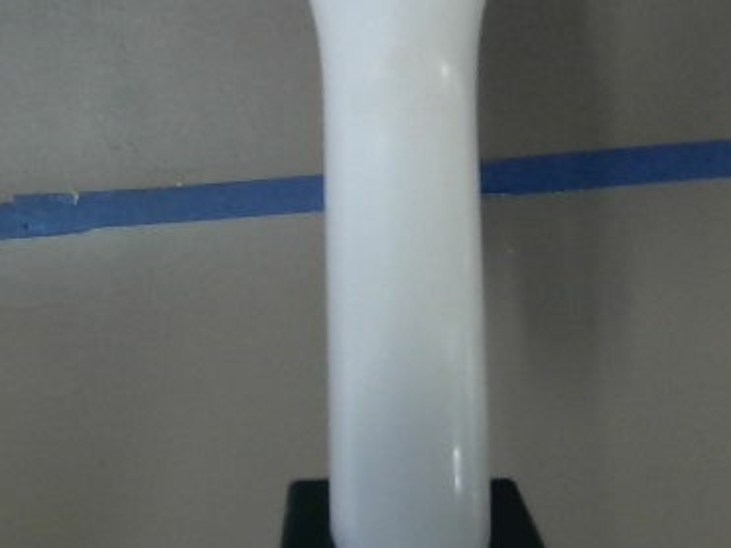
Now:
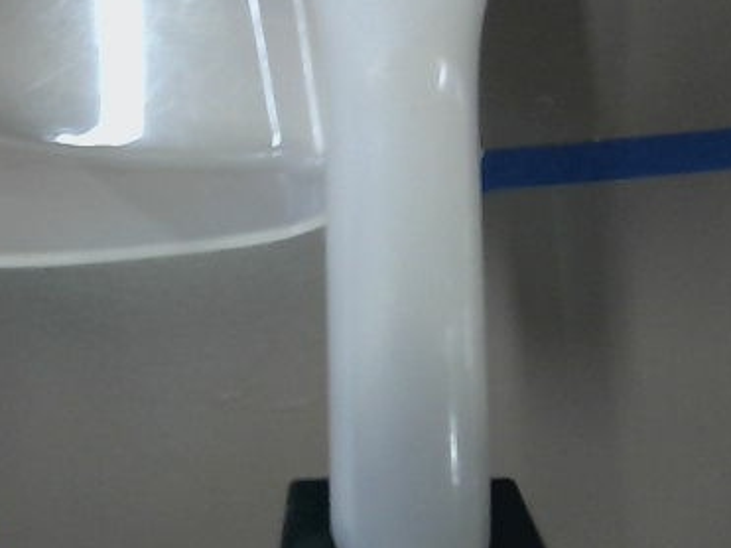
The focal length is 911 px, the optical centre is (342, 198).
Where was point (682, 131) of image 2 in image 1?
[255, 178]
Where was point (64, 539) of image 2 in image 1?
out of view
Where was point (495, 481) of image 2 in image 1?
on the gripper
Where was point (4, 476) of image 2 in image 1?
out of view
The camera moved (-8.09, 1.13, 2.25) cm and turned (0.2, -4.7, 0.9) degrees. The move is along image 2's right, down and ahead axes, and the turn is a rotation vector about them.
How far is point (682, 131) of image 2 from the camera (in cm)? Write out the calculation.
In image 1: (255, 178)
Lens distortion: small
With the camera's turn undone = (255, 178) rotated by (-0.2, 4.7, -0.9) degrees = (330, 182)
Disparity in x = 330 − 682 = -352 px
Pixels from centre = 330 − 342 = -12 px
Depth = (focal length × move right − pixels from centre × move ahead) / disparity = (911 × (-8.09) − (-12) × 2.25) / (-352) = (-7369.99 − (-27)) / (-352) = -7342.99 / (-352) = 20.9 cm
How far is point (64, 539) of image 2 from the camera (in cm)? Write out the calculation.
In image 1: out of view, so can't triangulate
Depth by eye ≈ 26.5 cm
